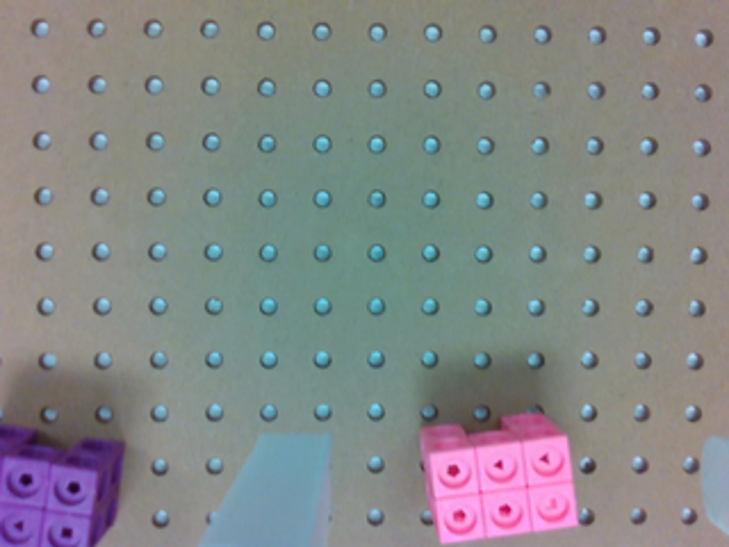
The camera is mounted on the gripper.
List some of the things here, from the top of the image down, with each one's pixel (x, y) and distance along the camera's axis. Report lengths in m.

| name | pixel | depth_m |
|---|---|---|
| pink block | [529, 420] | 0.322 |
| pink block | [443, 431] | 0.322 |
| purple block | [10, 436] | 0.312 |
| purple block | [112, 452] | 0.313 |
| pink block | [500, 459] | 0.294 |
| pink block | [547, 461] | 0.296 |
| pink block | [449, 463] | 0.294 |
| purple block | [26, 470] | 0.288 |
| purple block | [78, 482] | 0.291 |
| pink block | [550, 507] | 0.297 |
| pink block | [509, 511] | 0.300 |
| purple block | [105, 511] | 0.311 |
| pink block | [454, 518] | 0.300 |

